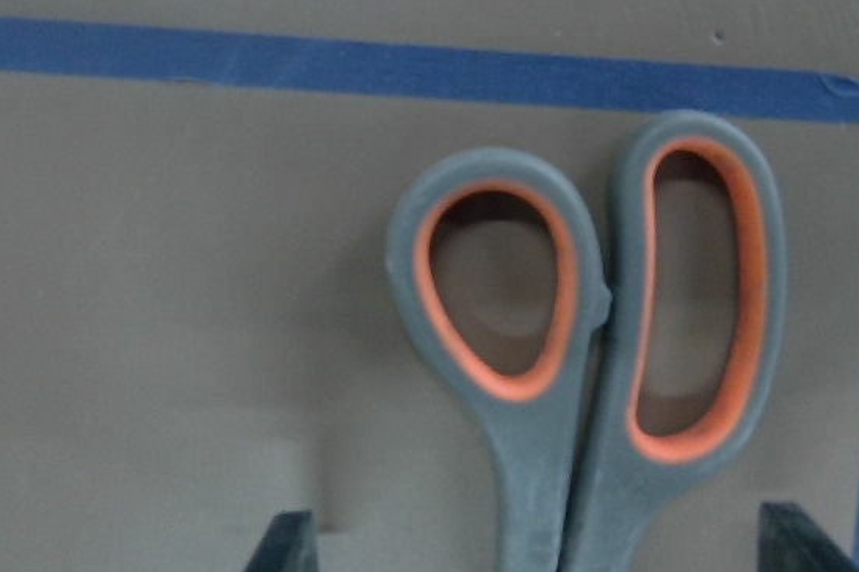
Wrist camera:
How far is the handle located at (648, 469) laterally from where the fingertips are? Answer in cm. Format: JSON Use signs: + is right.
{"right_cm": 2.2}

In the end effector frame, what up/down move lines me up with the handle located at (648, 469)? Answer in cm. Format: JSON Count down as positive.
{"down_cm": -1.9}

